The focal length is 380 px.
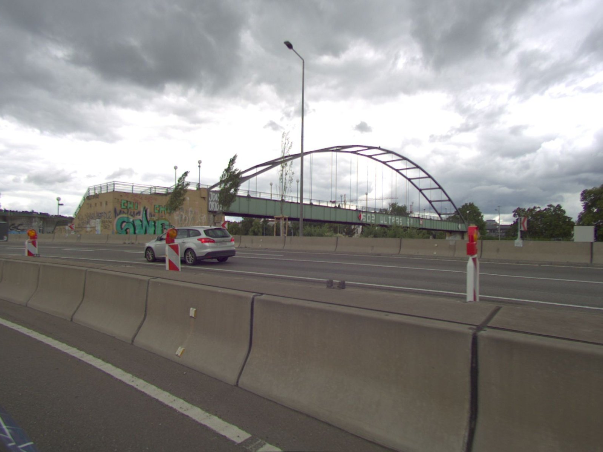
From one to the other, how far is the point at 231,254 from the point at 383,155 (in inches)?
2514

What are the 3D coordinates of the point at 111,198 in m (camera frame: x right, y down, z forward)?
(-16.99, -2.41, 33.26)

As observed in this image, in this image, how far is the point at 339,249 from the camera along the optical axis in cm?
1955

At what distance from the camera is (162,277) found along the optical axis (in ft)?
36.8

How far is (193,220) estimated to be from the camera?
3905cm

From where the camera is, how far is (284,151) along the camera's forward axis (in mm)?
24456

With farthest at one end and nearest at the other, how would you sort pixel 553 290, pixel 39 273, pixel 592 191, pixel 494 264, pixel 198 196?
pixel 592 191
pixel 198 196
pixel 494 264
pixel 553 290
pixel 39 273

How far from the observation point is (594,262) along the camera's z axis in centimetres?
1284

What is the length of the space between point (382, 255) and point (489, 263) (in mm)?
4715

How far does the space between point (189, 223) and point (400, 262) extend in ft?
93.6

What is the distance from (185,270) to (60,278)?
243 inches

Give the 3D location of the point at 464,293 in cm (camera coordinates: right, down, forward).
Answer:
(341, 137, 795)

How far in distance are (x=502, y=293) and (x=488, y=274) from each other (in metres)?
3.22

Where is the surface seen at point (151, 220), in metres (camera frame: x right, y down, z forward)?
(-14.41, -0.49, 35.72)

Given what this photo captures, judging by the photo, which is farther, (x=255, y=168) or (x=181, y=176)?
(x=255, y=168)

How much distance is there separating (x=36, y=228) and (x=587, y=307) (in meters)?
66.9

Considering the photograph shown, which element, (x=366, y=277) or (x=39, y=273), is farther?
(x=366, y=277)

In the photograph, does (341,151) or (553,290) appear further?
(341,151)

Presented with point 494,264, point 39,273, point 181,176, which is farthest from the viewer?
point 181,176

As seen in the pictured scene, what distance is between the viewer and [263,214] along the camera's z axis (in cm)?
4702

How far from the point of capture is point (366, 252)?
18.5 metres

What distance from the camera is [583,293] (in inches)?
310

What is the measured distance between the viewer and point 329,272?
12.0 metres
